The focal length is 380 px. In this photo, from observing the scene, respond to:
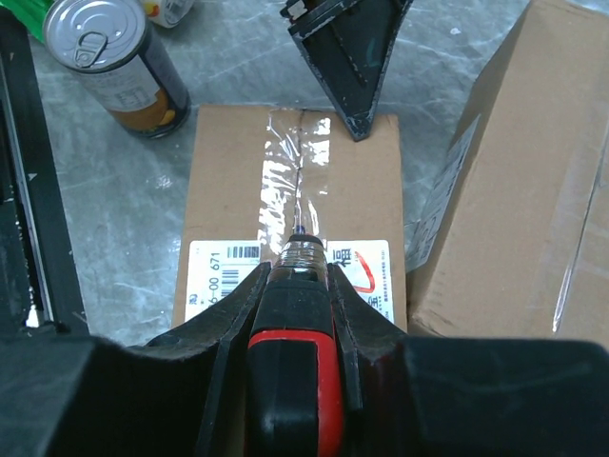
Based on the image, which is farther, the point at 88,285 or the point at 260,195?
the point at 88,285

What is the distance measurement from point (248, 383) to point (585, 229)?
0.823 ft

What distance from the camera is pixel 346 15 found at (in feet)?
0.743

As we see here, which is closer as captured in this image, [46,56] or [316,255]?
[316,255]

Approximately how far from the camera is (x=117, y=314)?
1.067 feet

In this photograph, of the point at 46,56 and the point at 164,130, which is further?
the point at 46,56

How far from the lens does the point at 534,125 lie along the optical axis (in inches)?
10.11

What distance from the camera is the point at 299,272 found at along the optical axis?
0.119 metres

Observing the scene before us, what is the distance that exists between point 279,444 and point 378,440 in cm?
2.3

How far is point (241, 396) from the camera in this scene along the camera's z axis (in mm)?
84

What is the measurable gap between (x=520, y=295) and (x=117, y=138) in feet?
1.219

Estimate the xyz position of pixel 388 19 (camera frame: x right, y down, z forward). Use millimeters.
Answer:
(47, -128, 229)

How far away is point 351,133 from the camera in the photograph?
0.265 meters

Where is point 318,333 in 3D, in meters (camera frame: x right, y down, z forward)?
(0.001, 0.025, 0.086)

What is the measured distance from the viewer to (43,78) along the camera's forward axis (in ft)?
1.257

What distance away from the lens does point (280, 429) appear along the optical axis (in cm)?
6.7

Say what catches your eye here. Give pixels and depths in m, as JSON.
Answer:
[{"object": "box", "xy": [228, 181], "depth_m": 0.258}]

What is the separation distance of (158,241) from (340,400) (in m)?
0.309
